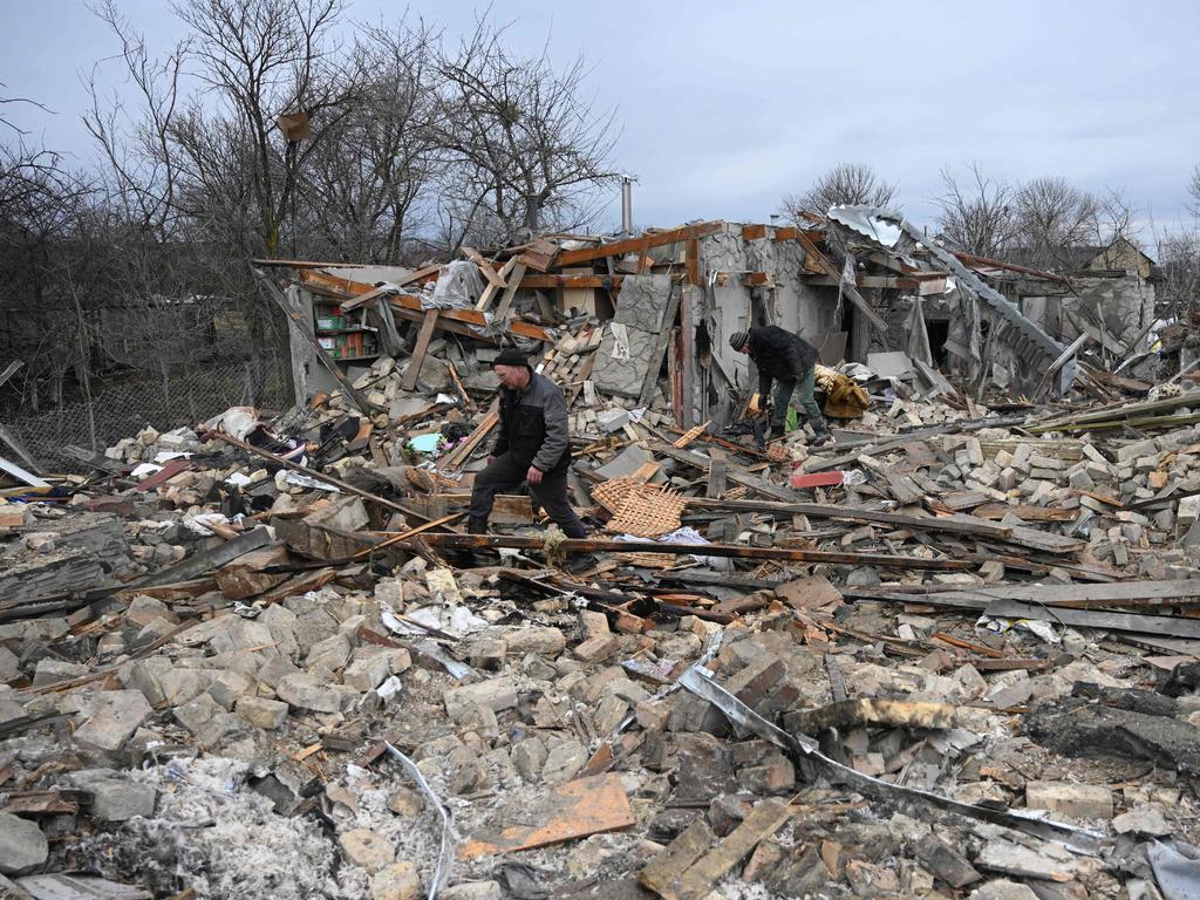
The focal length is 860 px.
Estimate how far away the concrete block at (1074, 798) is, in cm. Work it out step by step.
Endpoints: (1025, 796), (1113, 803)
Actual span ≈ 36.3 cm
Span in pixels = √((1113 - 1025)² + (803 - 796)²) = 88 px
Depth = focal length × actual span / span in pixels = 860 × 36.3 / 88 = 354.7 cm
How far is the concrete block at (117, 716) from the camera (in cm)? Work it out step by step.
Endpoints: (138, 690), (89, 747)
Actual span ≈ 35.9 cm
Span in pixels = √((138 - 89)² + (747 - 690)²) = 75 px
Depth = focal length × actual span / span in pixels = 860 × 35.9 / 75 = 411.7 cm
